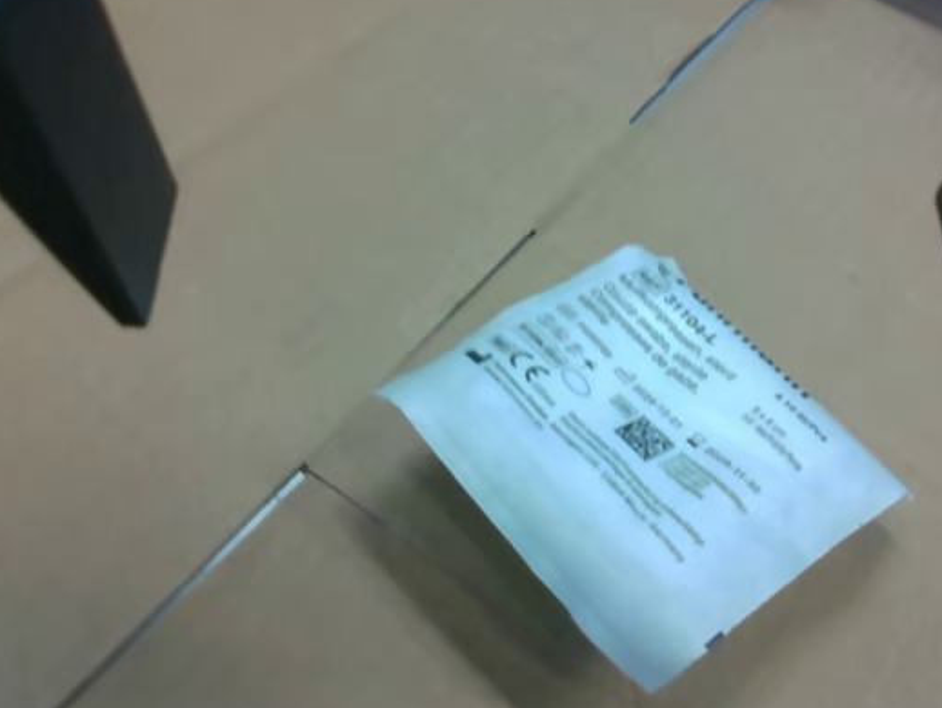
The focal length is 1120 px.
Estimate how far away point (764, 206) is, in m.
0.280
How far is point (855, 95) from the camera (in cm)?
31.4
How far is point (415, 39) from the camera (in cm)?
30.0
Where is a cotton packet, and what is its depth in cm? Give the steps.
Pixel: (650, 452)
Opposite edges: (524, 302), (772, 592)
Apparent span = √((772 - 524)² + (592 - 302)²) = 382 px
Real span ≈ 6.8 cm
Depth = focal length · real span / apparent span = 1120 · 6.8 / 382 = 19.9 cm
